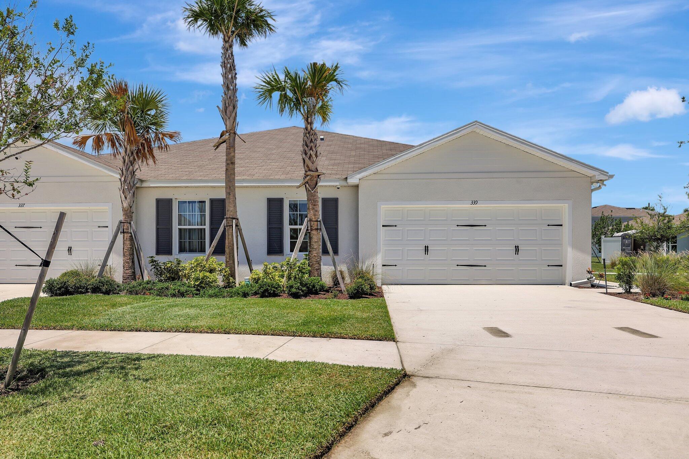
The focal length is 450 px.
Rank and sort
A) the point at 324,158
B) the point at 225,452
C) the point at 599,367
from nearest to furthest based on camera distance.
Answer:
the point at 225,452 < the point at 599,367 < the point at 324,158

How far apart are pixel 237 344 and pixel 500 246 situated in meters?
8.97

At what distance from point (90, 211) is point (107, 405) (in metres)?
11.5

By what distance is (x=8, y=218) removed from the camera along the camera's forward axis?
14.0m

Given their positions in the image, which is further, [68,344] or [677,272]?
[677,272]

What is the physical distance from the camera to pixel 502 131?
12383 millimetres

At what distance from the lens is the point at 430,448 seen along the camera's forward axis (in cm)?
326

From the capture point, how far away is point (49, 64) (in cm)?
494

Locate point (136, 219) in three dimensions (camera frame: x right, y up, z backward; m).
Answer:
(-6.27, 0.31, -13.60)

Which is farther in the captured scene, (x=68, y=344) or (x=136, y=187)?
(x=136, y=187)

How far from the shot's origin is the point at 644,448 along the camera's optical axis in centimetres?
328

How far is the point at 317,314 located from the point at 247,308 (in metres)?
1.45

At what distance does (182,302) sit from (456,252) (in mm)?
7499

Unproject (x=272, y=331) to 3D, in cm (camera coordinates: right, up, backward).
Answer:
(-109, -155, -686)

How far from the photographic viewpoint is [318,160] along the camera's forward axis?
14211 mm

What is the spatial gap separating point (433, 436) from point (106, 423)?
8.45ft

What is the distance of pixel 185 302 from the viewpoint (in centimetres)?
929

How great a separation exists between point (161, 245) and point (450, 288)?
334 inches

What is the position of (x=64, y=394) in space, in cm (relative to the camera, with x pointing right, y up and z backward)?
(-264, -156, -426)

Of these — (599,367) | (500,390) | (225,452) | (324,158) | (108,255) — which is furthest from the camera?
(324,158)

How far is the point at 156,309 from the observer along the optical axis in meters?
8.66

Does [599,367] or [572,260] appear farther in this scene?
[572,260]

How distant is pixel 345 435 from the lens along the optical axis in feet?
11.3
